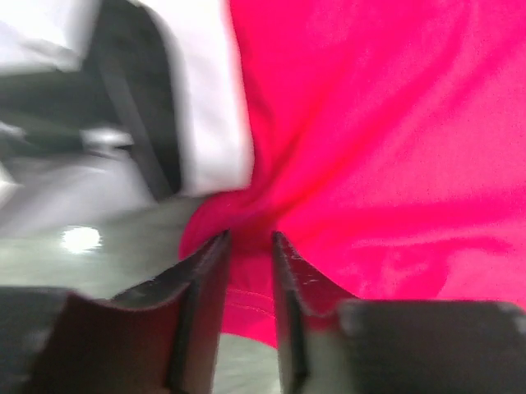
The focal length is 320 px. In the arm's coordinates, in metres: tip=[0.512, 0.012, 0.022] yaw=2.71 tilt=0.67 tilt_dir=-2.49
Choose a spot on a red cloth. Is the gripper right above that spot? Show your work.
Red cloth: pixel (394, 148)
Where the gripper would land: (246, 234)
Error right in the picture ≈ 0.072 m
Error up in the picture ≈ 0.040 m
Picture right, in the arm's axes = (cos(yaw), sin(yaw)) = (cos(2.71), sin(2.71)) = (-0.908, 0.418)
Picture up, in the arm's axes = (-sin(yaw), cos(yaw)) = (-0.418, -0.908)
Move = error right × picture right + error up × picture up = 0.072 × (-0.908, 0.418) + 0.040 × (-0.418, -0.908) = (-0.082, -0.006) m
Goal = tip + move = (0.512, 0.012) + (-0.082, -0.006) = (0.430, 0.006) m
Distance to move = √((-0.082)² + (-0.006)²) = 0.082 m
Lined up (within 0.02 m)? 0.082 ≥ 0.02, so no
